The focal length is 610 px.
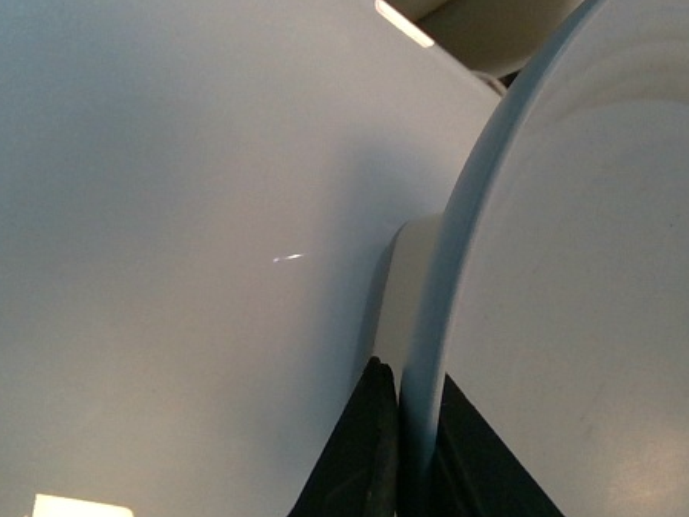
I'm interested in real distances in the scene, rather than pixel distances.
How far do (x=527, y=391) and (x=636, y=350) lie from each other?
1.38 inches

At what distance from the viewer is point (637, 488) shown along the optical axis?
14.4cm

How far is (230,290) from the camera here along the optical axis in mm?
443

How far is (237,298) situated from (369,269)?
5.04 inches

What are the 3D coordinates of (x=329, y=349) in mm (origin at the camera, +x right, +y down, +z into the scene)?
(-12, 72, 488)

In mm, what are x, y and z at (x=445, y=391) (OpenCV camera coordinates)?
(14, 19, 86)

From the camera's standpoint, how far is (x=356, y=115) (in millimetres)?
545

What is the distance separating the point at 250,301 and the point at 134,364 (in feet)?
0.313

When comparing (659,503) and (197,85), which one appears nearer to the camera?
(659,503)

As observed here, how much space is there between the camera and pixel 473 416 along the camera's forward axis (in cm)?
8.2

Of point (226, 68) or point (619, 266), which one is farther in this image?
point (226, 68)

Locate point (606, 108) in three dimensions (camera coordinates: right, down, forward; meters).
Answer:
(0.058, -0.033, 0.134)

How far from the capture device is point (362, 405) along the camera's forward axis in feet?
0.273

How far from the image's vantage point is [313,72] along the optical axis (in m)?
0.523

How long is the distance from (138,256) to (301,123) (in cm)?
18.0

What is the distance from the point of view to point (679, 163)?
0.488ft

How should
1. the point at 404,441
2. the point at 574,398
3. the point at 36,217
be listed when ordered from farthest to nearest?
the point at 36,217, the point at 574,398, the point at 404,441

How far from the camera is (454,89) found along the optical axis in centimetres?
63.4

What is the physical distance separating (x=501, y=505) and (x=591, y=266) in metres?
0.078

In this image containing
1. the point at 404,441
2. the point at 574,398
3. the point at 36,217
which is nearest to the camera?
the point at 404,441

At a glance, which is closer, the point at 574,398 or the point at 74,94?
the point at 574,398

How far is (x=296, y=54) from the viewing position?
0.514 meters

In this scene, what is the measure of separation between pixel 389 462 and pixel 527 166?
0.233 ft
